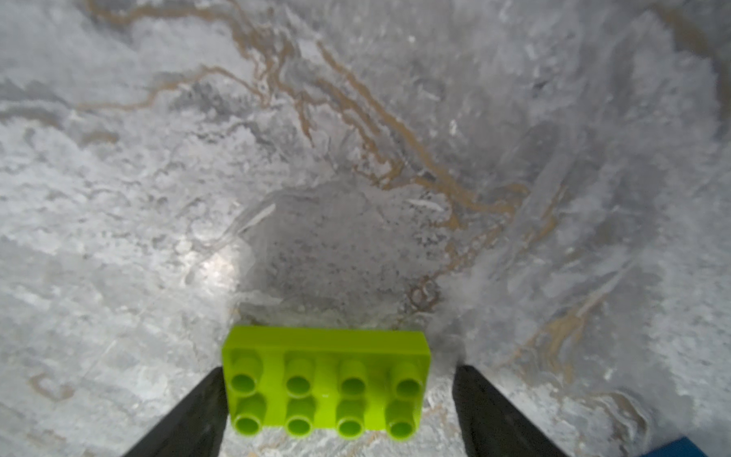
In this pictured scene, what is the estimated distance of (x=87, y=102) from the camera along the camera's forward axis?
0.063 metres

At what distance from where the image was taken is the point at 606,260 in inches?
3.53

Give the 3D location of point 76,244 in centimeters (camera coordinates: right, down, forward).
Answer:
(-8.5, 0.4, 7.4)

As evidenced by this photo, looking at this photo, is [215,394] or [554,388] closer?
[215,394]

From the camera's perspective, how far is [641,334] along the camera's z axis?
100 millimetres

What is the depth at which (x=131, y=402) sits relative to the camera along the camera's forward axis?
0.310 feet

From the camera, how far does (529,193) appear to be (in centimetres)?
8.1

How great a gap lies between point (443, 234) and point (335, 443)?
0.089 m

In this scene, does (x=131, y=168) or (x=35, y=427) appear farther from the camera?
(x=35, y=427)

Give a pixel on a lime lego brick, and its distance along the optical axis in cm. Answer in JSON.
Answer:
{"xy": [326, 382], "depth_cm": 8.4}

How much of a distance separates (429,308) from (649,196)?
0.068 meters

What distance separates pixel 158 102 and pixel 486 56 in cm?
8.2

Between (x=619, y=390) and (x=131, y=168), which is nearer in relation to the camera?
(x=131, y=168)

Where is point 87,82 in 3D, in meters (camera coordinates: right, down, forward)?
(-0.068, -0.034, 0.062)

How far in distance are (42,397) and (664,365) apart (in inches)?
8.84

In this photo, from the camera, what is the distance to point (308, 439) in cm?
10.6

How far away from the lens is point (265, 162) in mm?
72

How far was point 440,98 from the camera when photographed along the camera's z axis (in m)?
0.070
